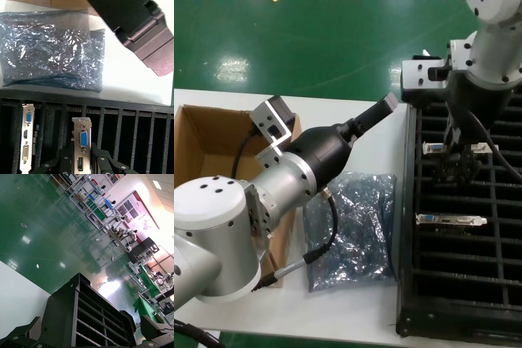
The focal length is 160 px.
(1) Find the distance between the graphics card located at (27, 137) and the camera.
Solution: 27.0 cm
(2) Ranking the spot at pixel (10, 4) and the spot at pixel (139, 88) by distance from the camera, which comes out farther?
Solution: the spot at pixel (139, 88)
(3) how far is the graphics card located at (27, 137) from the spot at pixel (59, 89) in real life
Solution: 16.9 cm
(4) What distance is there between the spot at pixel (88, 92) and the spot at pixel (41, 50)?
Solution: 16.5 cm
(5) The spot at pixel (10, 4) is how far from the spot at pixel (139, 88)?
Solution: 42.4 cm
